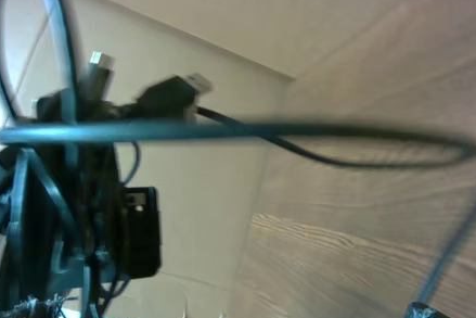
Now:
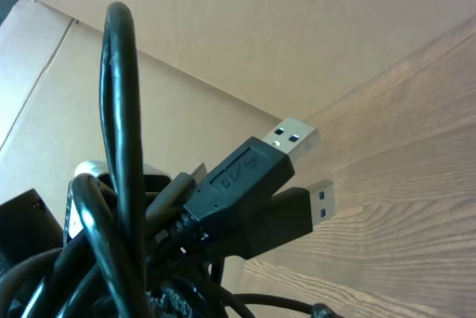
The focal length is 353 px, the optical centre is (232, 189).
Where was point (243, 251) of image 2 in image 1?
moved
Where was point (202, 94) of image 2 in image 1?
[199, 52]
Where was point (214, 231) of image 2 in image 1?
moved
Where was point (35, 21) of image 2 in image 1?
out of view
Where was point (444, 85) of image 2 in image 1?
[439, 25]
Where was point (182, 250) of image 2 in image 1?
moved
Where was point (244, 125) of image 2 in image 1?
[244, 81]
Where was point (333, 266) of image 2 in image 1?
[332, 215]
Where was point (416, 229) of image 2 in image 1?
[409, 174]
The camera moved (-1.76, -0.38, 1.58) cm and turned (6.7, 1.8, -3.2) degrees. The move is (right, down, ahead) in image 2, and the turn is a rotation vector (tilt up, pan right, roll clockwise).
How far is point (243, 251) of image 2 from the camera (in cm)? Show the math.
In image 1: it moved, so can't triangulate
Depth by eye: about 13.0 cm
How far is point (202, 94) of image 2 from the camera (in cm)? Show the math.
In image 1: (199, 52)
Lens distortion: small
Without the rotation = (199, 52) rotated by (-6.7, -1.8, 3.2) degrees = (196, 95)
Disparity in x = 196 - 202 = -6 px, too small to triangulate
Depth by eye: about 101.3 cm
